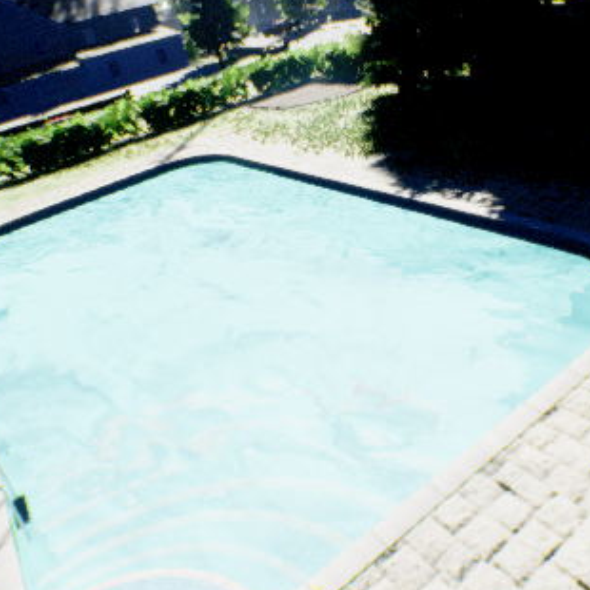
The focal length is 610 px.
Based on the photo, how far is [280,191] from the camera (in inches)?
819

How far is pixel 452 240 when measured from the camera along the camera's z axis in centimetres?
1403

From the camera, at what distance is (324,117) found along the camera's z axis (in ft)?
81.4

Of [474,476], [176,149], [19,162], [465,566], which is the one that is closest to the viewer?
[465,566]

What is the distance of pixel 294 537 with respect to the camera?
8157 millimetres

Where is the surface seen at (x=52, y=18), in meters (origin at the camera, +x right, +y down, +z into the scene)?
(-24.36, -28.16, 59.73)

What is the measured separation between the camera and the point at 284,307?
661 inches

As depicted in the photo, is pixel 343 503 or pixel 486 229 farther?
pixel 486 229

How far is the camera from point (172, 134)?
30.1 meters

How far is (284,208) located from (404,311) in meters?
7.95

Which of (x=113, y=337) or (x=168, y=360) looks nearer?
(x=168, y=360)

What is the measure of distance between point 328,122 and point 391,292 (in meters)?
10.6

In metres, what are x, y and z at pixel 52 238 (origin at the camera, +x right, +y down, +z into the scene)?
(-8.97, -2.29, 23.41)

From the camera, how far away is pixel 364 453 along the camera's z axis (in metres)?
10.4

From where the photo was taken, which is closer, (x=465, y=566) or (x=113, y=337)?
(x=465, y=566)

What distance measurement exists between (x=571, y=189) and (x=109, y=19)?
61179 mm

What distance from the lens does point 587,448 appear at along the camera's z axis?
692cm

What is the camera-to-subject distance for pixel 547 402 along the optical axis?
25.0 ft

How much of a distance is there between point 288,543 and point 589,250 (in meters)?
7.07

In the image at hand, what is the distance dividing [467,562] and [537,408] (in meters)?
2.21

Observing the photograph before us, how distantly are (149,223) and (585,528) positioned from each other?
21478 mm

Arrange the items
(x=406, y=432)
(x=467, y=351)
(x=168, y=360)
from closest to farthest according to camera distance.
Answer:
(x=406, y=432)
(x=467, y=351)
(x=168, y=360)

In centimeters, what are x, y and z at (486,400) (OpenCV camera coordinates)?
(343, 179, 1100)
